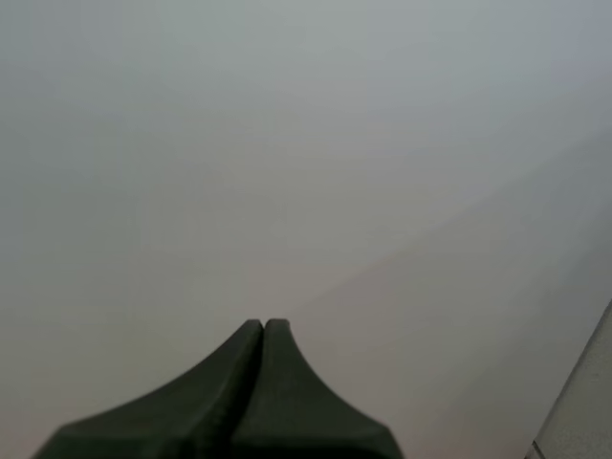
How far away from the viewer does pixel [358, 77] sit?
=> 0.320 metres
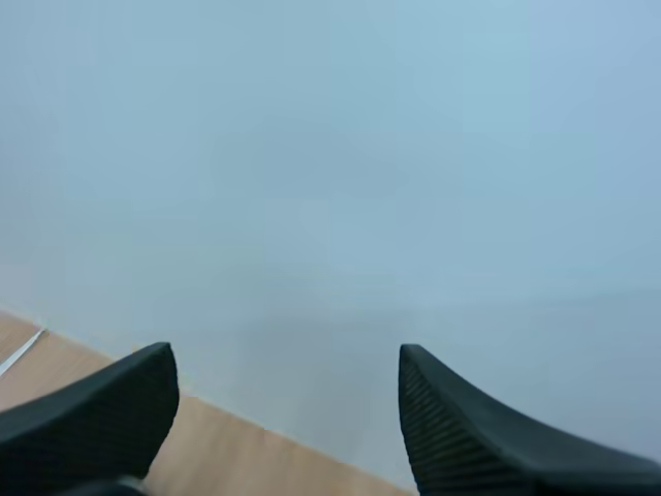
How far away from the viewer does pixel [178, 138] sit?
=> 0.289 metres
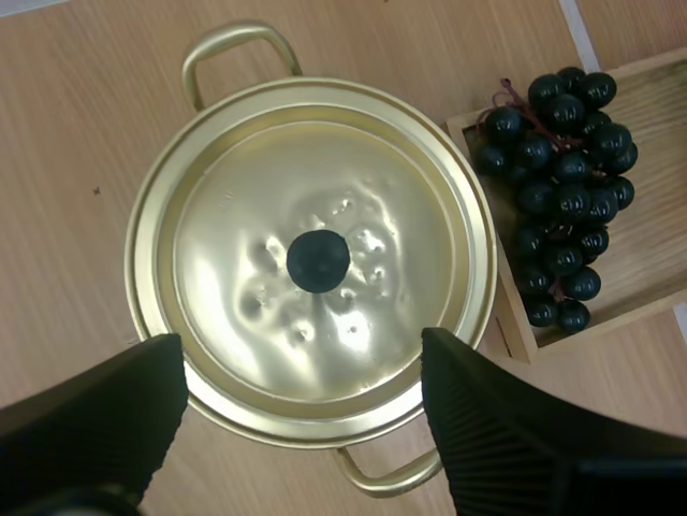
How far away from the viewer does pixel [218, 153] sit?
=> 0.197 metres
